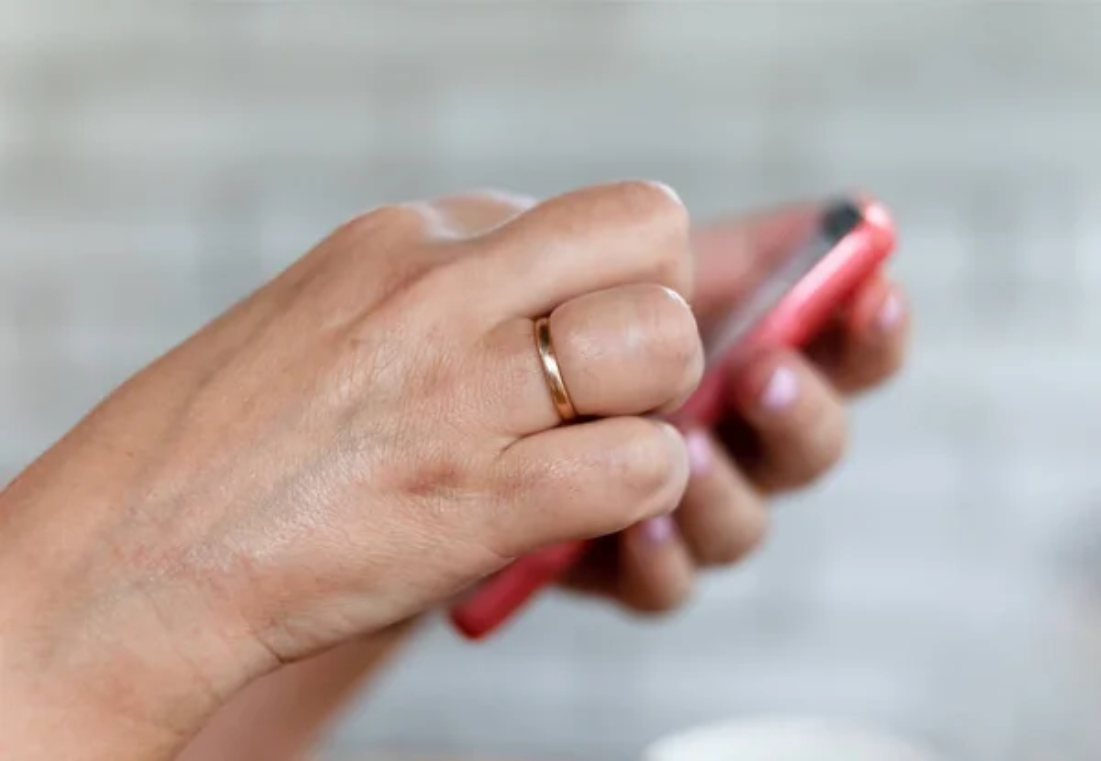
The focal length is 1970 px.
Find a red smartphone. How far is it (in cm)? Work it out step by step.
Position in the image: (745, 330)
Edge pixels: (463, 635), (881, 206)
Size in the image = sqrt((881 - 463)^2 + (635 - 206)^2) = 599 px
Actual size ≈ 13.8 cm
Depth = focal length * actual size / size in the image = 1970 * 13.8 / 599 = 45.4 cm
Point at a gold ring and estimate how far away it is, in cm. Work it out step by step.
Position in the image: (553, 371)
Edge pixels: (538, 319), (567, 420)
Size in the image = sqrt((567 - 538)^2 + (420 - 319)^2) = 105 px
Actual size ≈ 1.9 cm
Depth = focal length * actual size / size in the image = 1970 * 1.9 / 105 = 35.6 cm
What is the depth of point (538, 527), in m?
0.359
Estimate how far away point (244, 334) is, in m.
0.375
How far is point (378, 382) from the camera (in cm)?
36.2
